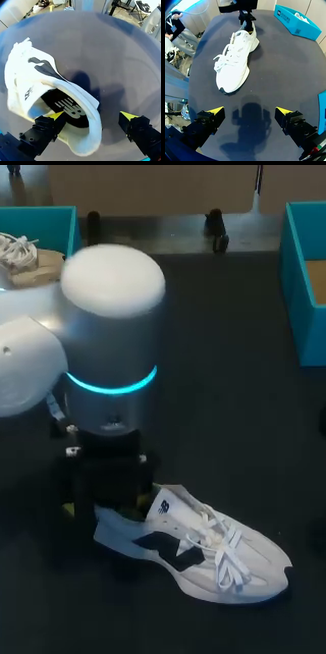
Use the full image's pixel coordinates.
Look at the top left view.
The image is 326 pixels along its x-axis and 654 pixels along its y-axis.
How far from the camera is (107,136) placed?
162mm

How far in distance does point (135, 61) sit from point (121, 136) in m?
0.236

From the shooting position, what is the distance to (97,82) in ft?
0.584

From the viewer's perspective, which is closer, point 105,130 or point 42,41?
point 105,130

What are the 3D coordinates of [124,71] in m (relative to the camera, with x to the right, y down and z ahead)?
(0.114, -0.025, 0.178)

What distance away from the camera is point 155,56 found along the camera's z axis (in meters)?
0.178

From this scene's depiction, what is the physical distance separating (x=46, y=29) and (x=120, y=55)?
0.250 metres

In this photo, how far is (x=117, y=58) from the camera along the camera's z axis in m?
0.181

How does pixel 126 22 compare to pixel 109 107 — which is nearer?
pixel 109 107

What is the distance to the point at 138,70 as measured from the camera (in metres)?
0.176

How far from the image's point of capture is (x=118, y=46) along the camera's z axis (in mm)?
185

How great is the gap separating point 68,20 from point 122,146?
461mm

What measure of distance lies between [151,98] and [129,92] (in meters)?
0.105

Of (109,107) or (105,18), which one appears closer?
(109,107)

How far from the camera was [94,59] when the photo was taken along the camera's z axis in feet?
0.600

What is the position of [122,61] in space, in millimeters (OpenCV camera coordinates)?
(112, -53, 180)

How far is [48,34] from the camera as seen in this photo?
19.6cm

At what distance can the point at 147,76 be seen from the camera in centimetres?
17.3

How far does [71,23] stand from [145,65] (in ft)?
0.897

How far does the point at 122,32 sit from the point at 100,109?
25.1 centimetres

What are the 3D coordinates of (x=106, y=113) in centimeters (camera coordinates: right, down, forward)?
(6.2, 8.2, 17.0)
